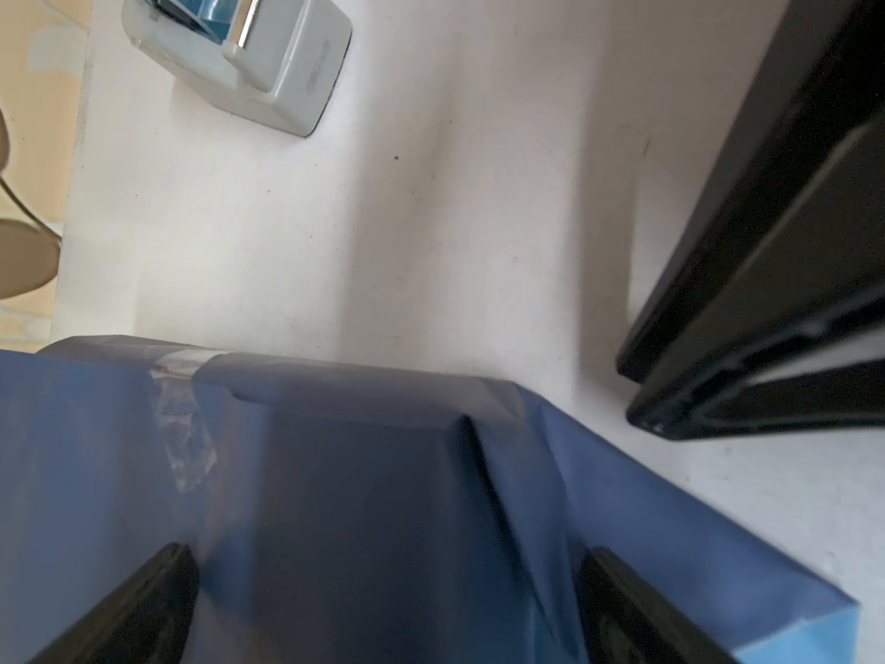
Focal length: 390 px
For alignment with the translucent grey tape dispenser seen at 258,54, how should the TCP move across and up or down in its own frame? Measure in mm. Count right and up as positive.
-50, 117

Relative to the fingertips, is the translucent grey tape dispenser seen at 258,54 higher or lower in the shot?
higher

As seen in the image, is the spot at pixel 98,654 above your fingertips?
no

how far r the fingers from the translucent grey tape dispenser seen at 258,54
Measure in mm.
180

